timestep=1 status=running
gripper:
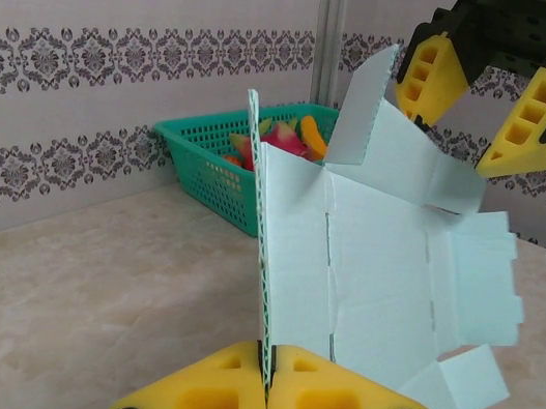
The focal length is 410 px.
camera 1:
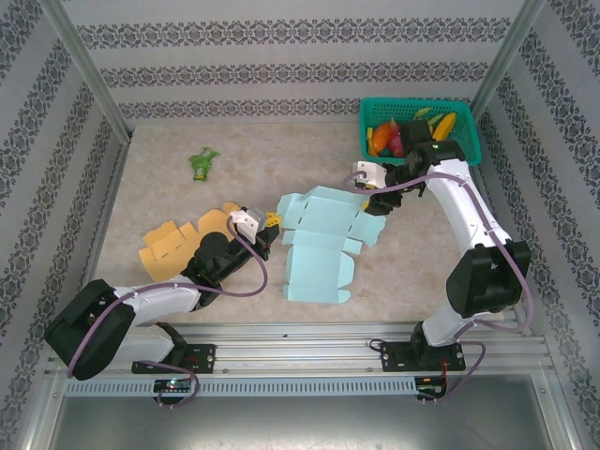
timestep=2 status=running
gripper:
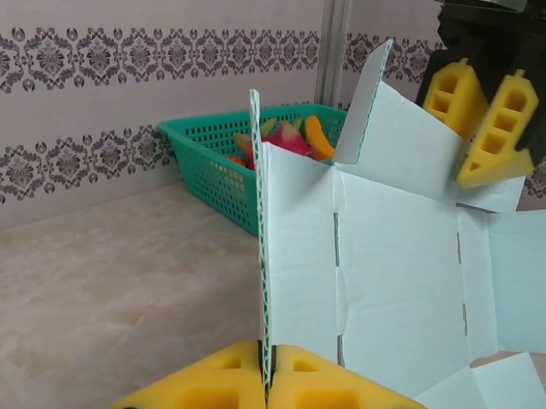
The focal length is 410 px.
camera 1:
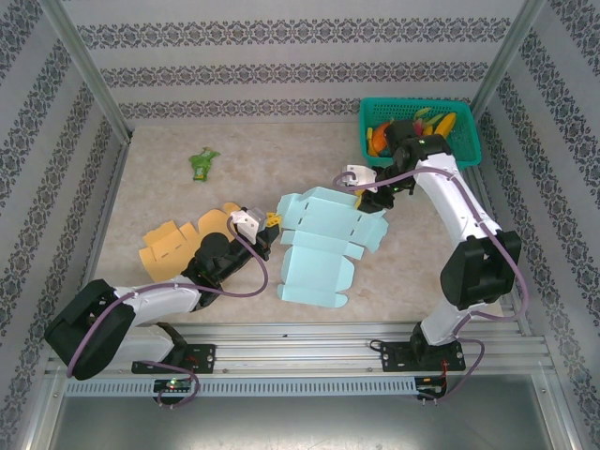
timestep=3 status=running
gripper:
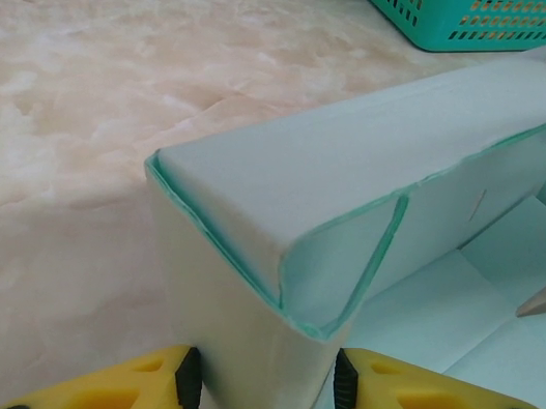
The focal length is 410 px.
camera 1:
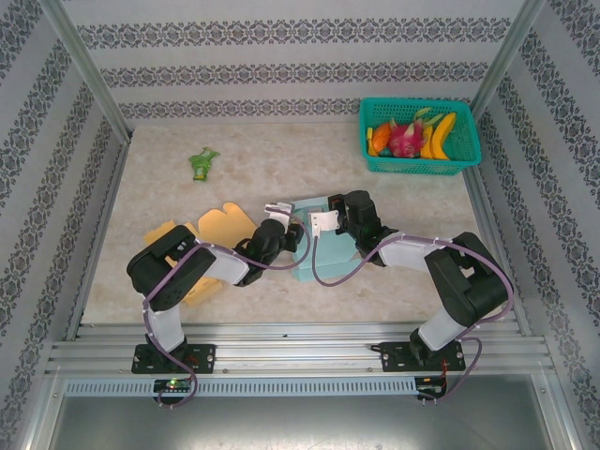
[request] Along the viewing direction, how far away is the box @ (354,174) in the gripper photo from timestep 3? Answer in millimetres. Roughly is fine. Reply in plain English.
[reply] Maybe 65 mm.
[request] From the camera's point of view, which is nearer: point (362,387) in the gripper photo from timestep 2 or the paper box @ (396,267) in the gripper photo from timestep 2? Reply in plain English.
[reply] Point (362,387) in the gripper photo from timestep 2 is closest.
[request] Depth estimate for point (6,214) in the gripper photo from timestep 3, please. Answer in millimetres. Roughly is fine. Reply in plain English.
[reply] Roughly 171 mm from the viewpoint.
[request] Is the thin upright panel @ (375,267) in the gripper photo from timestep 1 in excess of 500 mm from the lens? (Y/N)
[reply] N
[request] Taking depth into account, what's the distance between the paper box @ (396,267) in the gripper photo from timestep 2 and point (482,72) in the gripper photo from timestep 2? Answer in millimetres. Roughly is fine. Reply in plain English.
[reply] Close to 125 mm.
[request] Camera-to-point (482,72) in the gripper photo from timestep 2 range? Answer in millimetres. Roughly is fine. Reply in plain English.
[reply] Point (482,72) in the gripper photo from timestep 2 sits about 229 mm away.
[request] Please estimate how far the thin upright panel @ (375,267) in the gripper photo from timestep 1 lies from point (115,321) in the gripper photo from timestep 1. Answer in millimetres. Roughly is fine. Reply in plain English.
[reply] Around 285 mm, point to point.
